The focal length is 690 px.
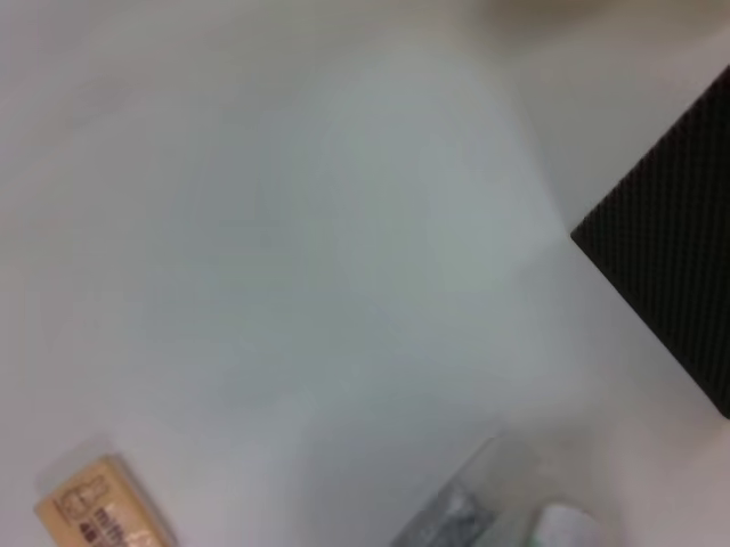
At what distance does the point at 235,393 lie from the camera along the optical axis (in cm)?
19.7

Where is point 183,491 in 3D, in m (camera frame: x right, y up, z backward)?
(-0.052, -0.059, -0.190)

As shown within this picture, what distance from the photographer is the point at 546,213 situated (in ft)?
0.704

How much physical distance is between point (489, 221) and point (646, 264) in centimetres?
4.7

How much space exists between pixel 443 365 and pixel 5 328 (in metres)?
0.126

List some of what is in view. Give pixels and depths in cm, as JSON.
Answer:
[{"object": "eraser", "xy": [97, 519], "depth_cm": 18.1}]

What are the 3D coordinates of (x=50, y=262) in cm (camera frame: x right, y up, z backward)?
(-9.5, 0.4, -20.5)

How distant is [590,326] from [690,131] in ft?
0.252

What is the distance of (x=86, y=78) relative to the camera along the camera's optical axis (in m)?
0.221

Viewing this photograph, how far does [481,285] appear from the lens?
208 millimetres

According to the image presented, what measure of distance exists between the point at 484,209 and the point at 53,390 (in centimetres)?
13.6

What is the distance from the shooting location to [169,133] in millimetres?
217

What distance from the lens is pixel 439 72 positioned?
0.743 ft

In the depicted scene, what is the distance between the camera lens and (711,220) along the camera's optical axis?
0.508 ft

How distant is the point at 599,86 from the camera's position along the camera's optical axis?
227mm
